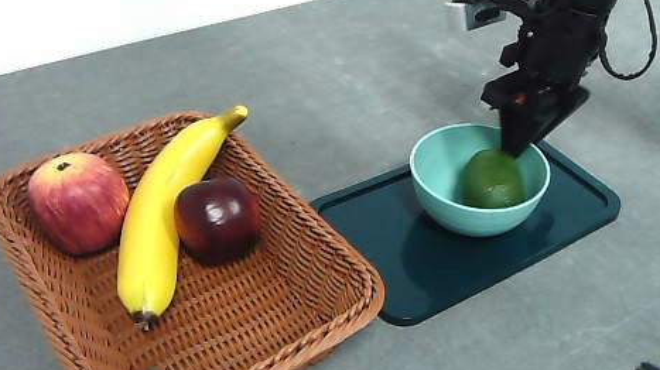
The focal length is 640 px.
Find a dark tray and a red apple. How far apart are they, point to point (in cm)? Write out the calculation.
Dark tray: at (430, 266), depth ≈ 53.5 cm
Red apple: at (78, 194), depth ≈ 47.8 cm
Gap in the image plane ≈ 27.0 cm
Depth gap = 53.5 − 47.8 = 5.7 cm
Distance = √(gap in the image plane² + depth gap²) = √(27.0² + 5.7²) = 27.6 cm
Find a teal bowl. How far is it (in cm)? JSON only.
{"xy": [440, 156], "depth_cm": 57.8}
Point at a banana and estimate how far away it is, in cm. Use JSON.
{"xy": [147, 252], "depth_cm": 47.1}
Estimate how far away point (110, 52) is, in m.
0.768
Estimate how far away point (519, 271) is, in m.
0.540
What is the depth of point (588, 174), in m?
0.629
